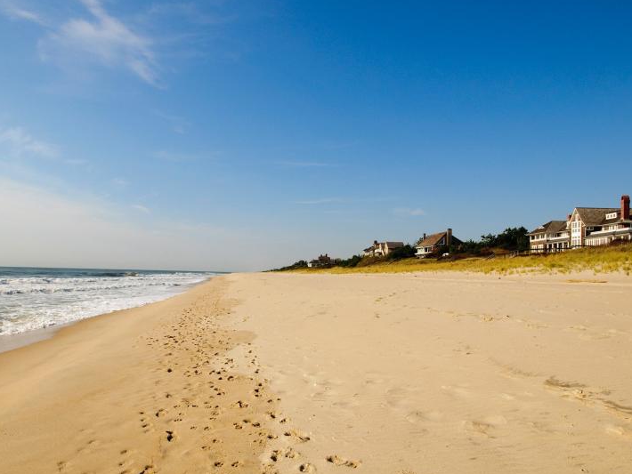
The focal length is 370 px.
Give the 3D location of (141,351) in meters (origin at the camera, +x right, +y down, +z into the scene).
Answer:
(-4.22, 2.82, 8.46)

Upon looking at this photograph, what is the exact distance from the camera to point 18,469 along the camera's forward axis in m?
3.51

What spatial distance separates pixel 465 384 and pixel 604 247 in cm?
3342

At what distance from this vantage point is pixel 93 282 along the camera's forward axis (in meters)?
47.2

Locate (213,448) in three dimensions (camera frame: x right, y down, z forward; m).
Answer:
(-1.12, 2.31, 3.77)

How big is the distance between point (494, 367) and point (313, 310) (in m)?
7.57

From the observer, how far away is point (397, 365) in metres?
6.07

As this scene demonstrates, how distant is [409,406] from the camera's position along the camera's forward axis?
4453 mm

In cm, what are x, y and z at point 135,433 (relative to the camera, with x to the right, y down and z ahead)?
(-220, 242, 420)

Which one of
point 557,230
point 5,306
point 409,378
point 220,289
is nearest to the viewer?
point 409,378

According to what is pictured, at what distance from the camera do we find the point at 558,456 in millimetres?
3194

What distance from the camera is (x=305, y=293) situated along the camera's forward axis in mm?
18980

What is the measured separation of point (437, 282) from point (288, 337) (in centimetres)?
1289

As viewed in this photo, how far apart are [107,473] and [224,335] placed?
6.67 meters

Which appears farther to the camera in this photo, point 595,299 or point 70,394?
point 595,299

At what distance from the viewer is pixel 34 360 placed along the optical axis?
329 inches

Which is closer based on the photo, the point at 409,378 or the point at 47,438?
the point at 47,438

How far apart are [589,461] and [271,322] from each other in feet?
30.2

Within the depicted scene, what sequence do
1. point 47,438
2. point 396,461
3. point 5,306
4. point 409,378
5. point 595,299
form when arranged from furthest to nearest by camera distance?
point 5,306 → point 595,299 → point 409,378 → point 47,438 → point 396,461

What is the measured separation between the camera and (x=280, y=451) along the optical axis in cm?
367

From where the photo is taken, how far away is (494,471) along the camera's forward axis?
3.06 metres

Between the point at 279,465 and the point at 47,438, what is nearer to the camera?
the point at 279,465

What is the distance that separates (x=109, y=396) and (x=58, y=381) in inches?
64.9
